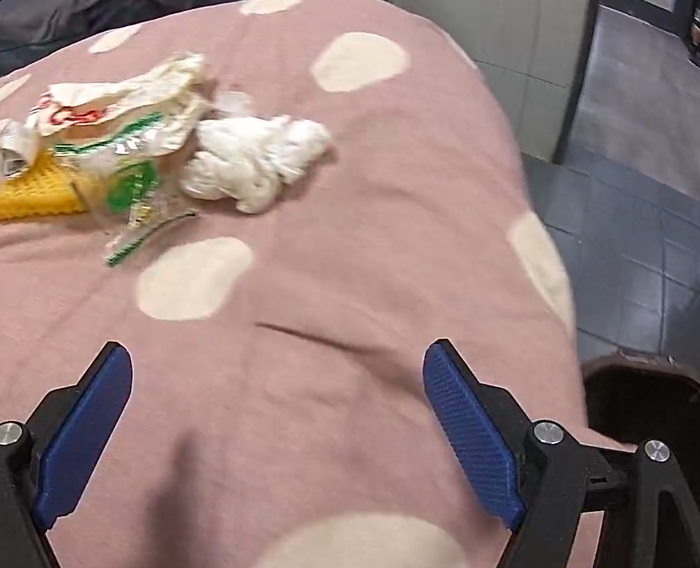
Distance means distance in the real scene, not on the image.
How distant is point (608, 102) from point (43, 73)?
7.741ft

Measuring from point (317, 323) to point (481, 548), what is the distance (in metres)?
0.101

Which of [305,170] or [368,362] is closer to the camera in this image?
[368,362]

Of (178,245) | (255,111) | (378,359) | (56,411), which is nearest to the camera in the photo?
(56,411)

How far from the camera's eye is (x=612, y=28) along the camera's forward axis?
2.522 m

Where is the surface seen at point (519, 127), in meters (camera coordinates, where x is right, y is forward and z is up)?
(0.572, 1.254, 0.487)

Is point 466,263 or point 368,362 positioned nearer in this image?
point 368,362

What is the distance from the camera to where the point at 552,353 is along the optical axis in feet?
0.508

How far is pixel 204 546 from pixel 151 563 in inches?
0.75

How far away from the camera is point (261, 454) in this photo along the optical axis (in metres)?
0.130

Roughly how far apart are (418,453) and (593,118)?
2116 millimetres

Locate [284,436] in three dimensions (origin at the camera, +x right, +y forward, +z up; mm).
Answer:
(-20, 134, -51)

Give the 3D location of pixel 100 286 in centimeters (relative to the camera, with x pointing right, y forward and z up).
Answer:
(-14.0, 21.2, -0.4)

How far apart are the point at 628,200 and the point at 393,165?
135.4cm

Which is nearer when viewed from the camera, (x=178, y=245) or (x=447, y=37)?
(x=178, y=245)

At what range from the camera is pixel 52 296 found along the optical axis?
7.68 inches

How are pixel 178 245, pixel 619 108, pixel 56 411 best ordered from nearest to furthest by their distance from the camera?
pixel 56 411
pixel 178 245
pixel 619 108

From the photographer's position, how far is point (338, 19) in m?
0.319

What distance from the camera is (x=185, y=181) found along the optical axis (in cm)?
25.8

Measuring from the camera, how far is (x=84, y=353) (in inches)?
6.62

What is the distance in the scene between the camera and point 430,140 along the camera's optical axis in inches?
8.74

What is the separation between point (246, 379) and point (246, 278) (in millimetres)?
68

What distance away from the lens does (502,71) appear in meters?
1.134
